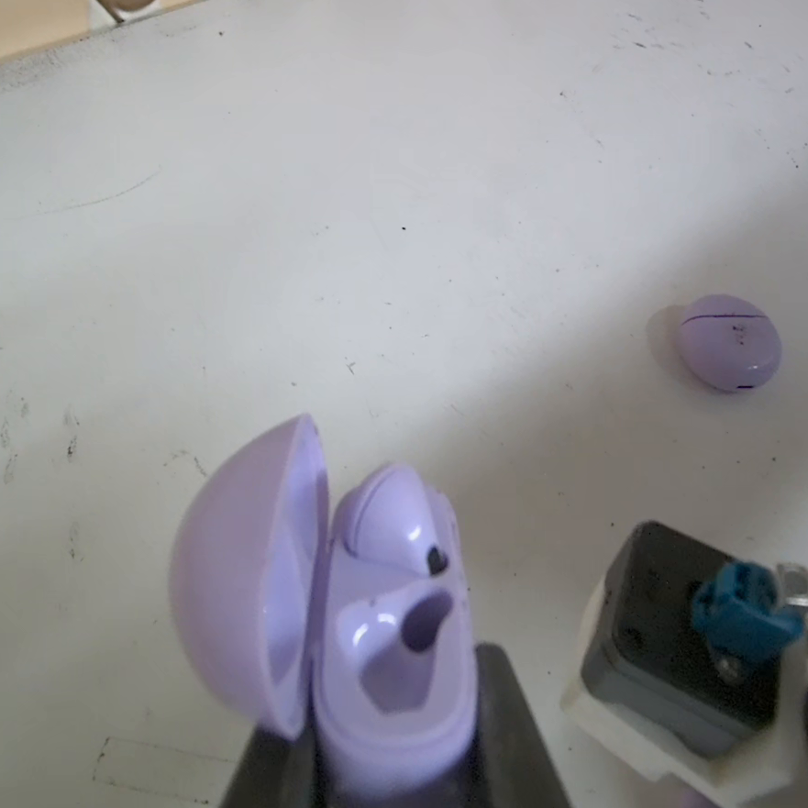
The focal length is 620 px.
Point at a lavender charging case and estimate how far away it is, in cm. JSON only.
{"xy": [304, 620], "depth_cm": 8.1}
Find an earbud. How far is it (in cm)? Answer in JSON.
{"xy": [390, 525], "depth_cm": 9.2}
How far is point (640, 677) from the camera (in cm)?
12.0
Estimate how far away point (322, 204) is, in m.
0.36
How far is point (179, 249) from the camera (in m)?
0.33
